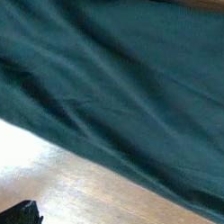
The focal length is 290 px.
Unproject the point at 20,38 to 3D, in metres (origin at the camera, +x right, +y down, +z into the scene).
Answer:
(-0.090, -0.075, 0.321)

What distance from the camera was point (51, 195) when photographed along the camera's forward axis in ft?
1.19

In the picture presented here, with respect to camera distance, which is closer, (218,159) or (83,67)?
(218,159)

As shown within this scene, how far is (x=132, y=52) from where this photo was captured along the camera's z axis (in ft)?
0.88

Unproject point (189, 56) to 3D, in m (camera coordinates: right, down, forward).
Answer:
(0.066, -0.048, 0.243)

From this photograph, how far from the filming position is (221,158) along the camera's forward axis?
0.813 ft

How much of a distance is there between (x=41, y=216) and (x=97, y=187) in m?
0.10

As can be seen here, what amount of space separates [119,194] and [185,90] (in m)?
0.14

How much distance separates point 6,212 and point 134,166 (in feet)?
0.68

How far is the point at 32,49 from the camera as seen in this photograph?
12.52 inches

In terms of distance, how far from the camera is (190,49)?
0.24 meters

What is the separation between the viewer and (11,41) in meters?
0.33

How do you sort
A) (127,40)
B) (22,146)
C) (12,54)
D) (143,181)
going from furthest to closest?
(22,146) > (12,54) > (143,181) > (127,40)

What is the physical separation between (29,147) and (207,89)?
222mm

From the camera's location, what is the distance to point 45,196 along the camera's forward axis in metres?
0.37

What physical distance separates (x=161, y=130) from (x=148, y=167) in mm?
41

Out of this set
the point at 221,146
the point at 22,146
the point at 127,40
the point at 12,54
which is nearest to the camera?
the point at 221,146

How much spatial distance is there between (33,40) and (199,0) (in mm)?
168

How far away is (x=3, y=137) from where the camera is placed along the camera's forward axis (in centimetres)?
38.3

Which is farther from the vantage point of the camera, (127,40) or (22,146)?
(22,146)

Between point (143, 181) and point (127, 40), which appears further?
point (143, 181)

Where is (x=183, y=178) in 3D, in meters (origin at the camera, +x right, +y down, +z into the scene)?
(0.068, 0.064, 0.271)

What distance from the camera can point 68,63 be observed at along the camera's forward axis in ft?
1.00
